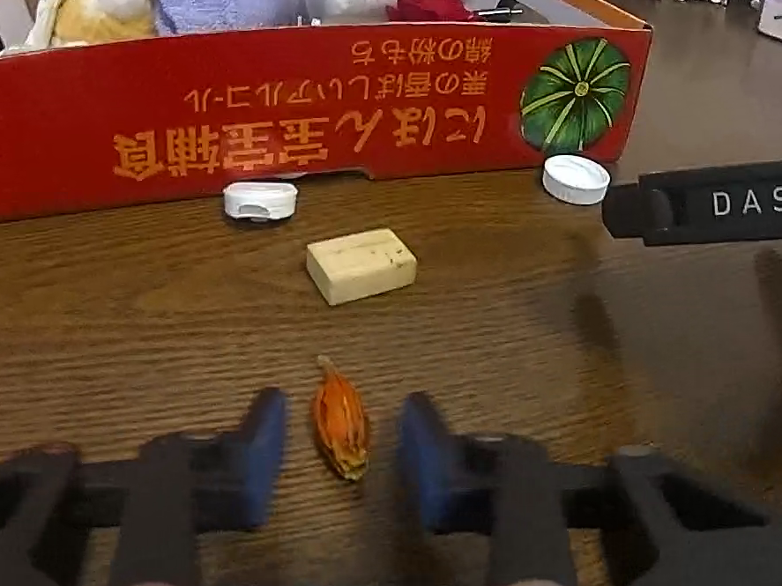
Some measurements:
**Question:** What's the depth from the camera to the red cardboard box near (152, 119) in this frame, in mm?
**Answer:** That's 235 millimetres.

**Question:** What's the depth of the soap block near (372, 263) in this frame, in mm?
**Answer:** That's 213 millimetres.

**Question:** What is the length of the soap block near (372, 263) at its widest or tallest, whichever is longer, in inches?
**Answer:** 1.3 inches end to end.

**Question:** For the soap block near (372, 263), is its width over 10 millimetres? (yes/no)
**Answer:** Yes

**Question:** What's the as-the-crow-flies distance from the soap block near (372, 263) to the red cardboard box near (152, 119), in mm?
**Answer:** approx 99 millimetres

